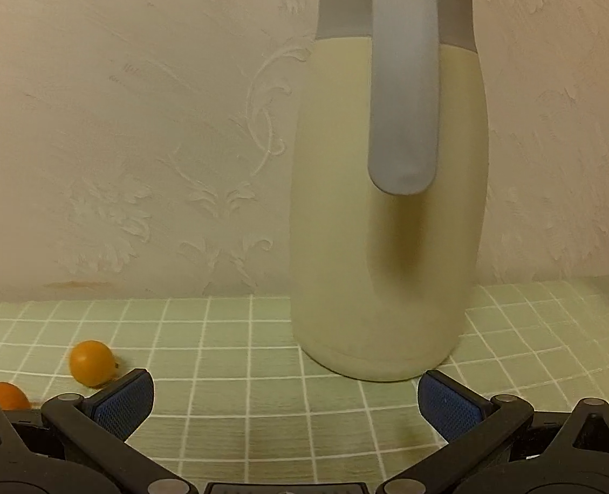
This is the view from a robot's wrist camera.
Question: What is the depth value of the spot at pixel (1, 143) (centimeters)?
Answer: Estimated at 29.8 centimeters.

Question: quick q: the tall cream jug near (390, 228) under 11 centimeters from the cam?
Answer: no

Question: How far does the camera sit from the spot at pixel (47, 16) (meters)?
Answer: Roughly 0.260 meters from the viewpoint.

